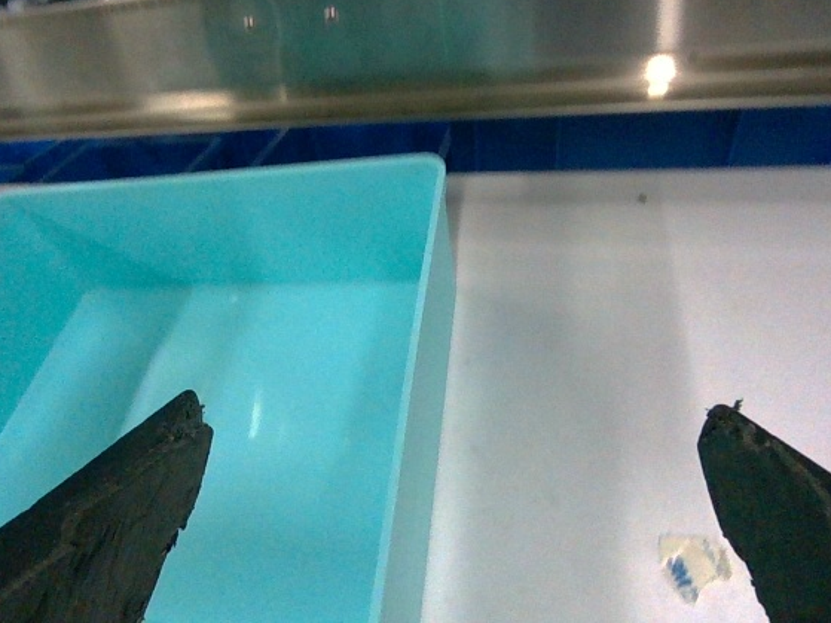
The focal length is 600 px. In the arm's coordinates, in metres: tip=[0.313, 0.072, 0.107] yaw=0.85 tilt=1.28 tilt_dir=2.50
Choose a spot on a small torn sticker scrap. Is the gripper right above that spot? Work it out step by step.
Small torn sticker scrap: pixel (692, 564)
Spot straight below the gripper: below the picture
Offset right in the picture ≈ 0.076 m
Offset up in the picture ≈ 0.038 m
Picture right, in the arm's axes = (cos(yaw), sin(yaw)) = (cos(0.85), sin(0.85)) = (0.660, 0.751)
Picture up, in the arm's axes = (-sin(yaw), cos(yaw)) = (-0.751, 0.660)
Move = offset right × picture right + offset up × picture up = 0.076 × (0.660, 0.751) + 0.038 × (-0.751, 0.660) = (0.022, 0.082) m
New position = tip + move = (0.313, 0.072) + (0.022, 0.082) = (0.335, 0.154) m
Distance to move = √(0.022² + 0.082²) = 0.085 m
Lined up (within 0.02 m)? 0.085 ≥ 0.02, so no
